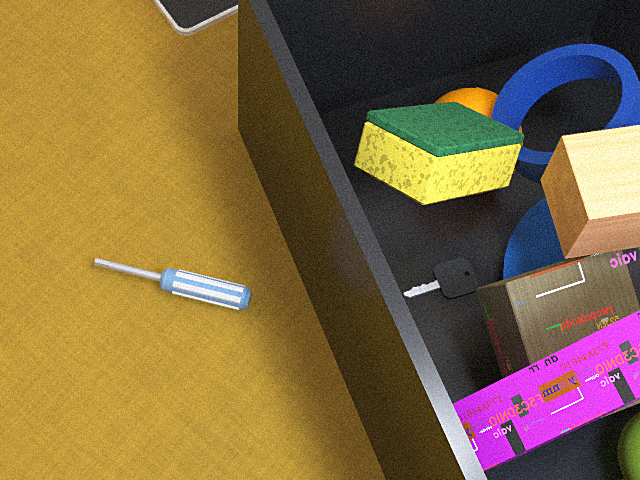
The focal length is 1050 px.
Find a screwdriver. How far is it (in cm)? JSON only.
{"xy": [190, 285], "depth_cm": 70.1}
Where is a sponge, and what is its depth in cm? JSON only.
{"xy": [437, 151], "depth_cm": 58.9}
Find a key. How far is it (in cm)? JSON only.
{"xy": [449, 280], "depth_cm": 72.6}
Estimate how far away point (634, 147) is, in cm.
59.4
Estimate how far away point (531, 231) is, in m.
0.733
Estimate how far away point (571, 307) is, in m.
0.623
